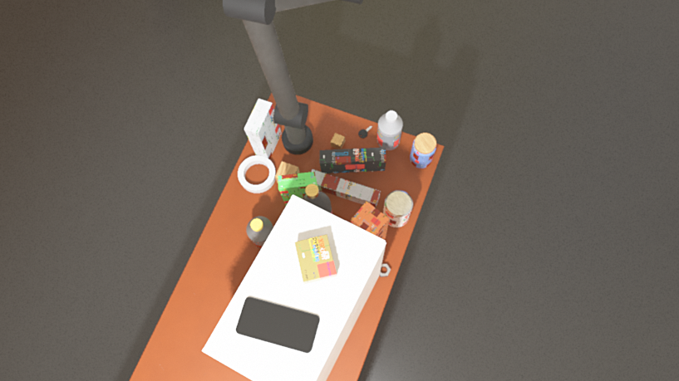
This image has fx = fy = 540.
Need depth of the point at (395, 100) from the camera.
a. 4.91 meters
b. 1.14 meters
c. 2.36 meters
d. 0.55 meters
c.
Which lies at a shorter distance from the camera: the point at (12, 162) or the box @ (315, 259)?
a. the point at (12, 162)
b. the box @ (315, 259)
b.
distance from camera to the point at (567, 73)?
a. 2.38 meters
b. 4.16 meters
a.
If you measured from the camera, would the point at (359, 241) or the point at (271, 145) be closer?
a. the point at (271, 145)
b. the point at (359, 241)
b.
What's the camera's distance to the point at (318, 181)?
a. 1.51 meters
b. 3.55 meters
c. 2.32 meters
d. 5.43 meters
a.
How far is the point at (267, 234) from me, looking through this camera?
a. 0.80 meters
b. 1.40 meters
b.
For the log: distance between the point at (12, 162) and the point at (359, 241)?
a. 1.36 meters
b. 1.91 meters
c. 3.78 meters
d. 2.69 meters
b.
